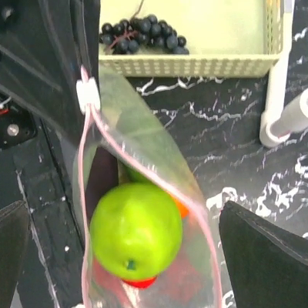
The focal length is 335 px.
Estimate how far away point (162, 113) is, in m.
0.527
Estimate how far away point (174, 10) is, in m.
0.549
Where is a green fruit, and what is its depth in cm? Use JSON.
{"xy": [136, 230], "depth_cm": 24.3}
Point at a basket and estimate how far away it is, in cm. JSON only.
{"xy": [186, 67], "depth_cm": 49.0}
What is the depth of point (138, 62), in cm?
48.3
